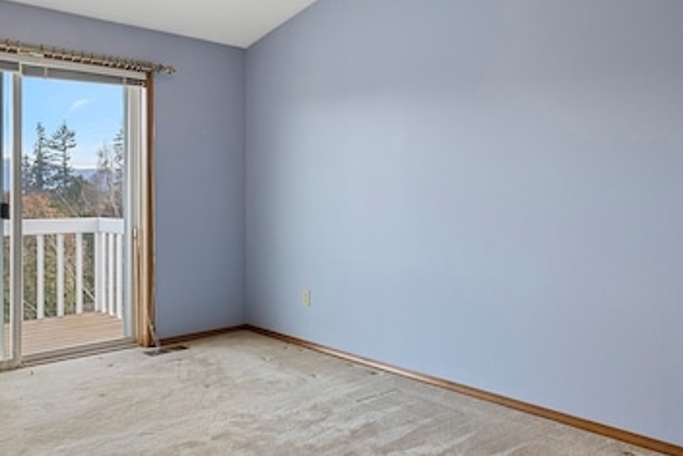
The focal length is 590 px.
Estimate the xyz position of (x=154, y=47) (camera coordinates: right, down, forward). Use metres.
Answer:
(-1.34, -1.29, 4.02)

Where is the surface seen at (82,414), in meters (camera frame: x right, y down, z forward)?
(-1.30, 0.94, 2.84)

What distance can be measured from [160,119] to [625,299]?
3.01m

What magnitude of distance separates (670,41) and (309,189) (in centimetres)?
224

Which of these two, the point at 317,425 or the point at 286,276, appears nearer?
the point at 317,425

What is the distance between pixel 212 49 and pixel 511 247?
2.61m

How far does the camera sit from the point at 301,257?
4.31 meters

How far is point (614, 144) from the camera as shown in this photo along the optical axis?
2957 millimetres

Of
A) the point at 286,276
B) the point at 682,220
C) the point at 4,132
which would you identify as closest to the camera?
the point at 682,220

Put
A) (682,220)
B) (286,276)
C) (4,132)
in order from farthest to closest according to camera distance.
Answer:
(286,276)
(4,132)
(682,220)

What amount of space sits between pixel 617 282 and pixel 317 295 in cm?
192

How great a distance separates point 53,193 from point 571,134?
311 cm

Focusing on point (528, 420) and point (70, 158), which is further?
point (70, 158)

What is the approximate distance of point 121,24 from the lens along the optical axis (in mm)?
3809

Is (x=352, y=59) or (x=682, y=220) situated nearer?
(x=682, y=220)

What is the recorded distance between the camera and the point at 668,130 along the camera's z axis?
9.22 feet

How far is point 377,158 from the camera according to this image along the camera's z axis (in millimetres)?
3826

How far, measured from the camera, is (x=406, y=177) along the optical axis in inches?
146

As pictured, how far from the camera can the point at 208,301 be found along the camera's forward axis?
14.7 feet

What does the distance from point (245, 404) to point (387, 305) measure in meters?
1.16

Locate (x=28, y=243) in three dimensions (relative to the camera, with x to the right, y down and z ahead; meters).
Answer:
(-2.24, 0.11, 3.93)

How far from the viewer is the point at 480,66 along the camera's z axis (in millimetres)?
3365

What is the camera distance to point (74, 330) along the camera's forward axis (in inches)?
164
